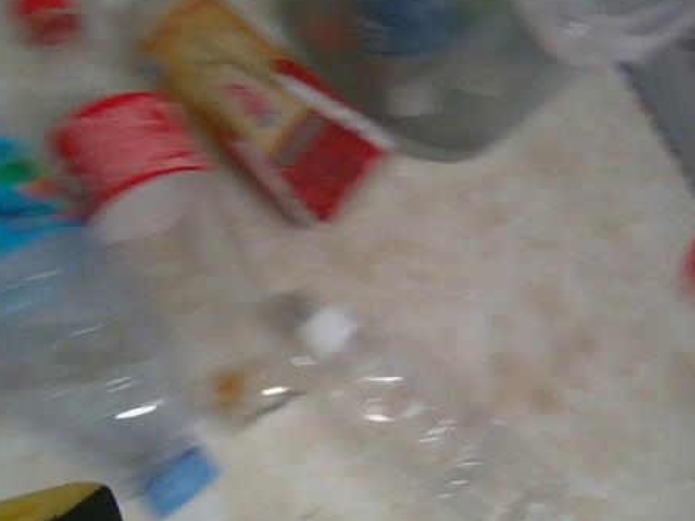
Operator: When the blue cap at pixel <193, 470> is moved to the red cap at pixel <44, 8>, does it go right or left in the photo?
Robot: left
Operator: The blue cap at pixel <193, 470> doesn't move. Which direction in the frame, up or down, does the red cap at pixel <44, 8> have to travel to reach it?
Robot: down
